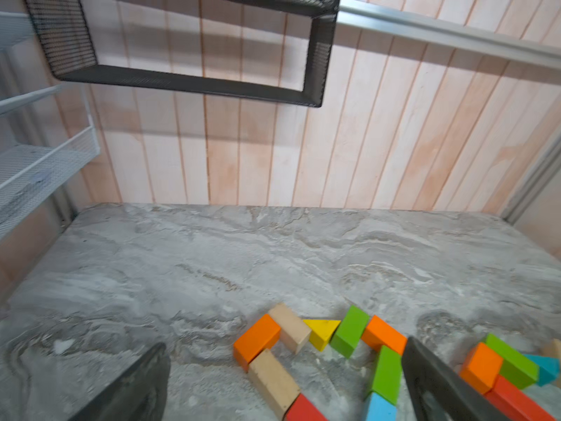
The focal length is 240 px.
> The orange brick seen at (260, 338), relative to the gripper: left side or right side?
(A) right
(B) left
B
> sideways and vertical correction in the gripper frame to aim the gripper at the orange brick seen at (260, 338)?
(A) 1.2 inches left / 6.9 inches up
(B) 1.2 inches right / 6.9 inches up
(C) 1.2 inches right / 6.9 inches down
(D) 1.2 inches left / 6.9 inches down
D
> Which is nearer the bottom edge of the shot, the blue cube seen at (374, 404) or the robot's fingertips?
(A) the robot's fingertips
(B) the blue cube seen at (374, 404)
B
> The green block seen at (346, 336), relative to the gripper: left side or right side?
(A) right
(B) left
A
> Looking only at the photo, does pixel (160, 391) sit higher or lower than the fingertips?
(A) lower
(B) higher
A
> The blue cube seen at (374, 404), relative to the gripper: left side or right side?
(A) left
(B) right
B
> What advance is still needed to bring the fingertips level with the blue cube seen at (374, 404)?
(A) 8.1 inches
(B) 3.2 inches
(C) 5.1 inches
B
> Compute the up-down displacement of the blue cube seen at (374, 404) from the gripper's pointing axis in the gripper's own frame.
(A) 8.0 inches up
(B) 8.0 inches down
B
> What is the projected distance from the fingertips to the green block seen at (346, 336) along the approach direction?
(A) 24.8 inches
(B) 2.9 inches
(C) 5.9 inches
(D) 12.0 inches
C
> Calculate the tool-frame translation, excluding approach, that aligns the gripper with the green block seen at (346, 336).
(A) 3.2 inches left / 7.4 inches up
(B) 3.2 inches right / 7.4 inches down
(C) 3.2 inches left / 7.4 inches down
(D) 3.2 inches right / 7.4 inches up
B
